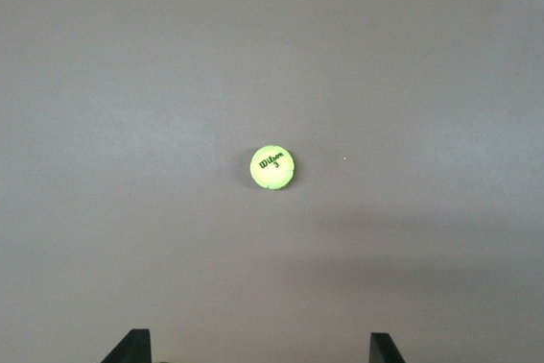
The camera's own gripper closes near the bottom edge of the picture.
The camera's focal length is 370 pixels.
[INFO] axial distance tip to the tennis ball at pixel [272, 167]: 413 mm
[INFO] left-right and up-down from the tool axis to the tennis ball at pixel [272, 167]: left 9 mm and up 95 mm
